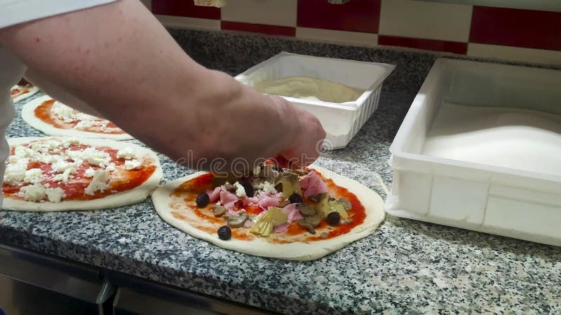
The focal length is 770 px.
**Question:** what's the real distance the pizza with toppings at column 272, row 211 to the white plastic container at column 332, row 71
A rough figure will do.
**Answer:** 18 inches

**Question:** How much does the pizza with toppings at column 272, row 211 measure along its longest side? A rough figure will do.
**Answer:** Around 12 inches long.

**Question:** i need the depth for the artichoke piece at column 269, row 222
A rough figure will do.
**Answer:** Its depth is about 38 inches.

